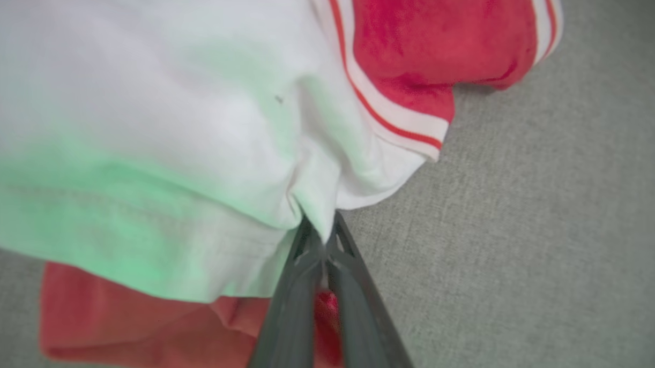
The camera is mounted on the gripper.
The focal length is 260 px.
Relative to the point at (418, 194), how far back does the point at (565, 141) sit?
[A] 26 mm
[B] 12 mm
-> A
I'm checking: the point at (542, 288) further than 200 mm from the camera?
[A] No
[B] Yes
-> A
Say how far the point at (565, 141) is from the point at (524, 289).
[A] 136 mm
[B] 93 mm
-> B
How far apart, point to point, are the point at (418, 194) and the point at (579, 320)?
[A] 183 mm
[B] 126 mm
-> B
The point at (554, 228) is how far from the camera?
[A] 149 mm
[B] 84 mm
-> A
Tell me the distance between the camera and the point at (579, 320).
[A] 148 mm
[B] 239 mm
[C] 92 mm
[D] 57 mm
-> A
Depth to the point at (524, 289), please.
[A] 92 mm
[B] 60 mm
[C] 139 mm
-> C
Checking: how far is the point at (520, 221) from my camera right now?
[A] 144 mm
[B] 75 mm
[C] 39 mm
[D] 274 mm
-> A
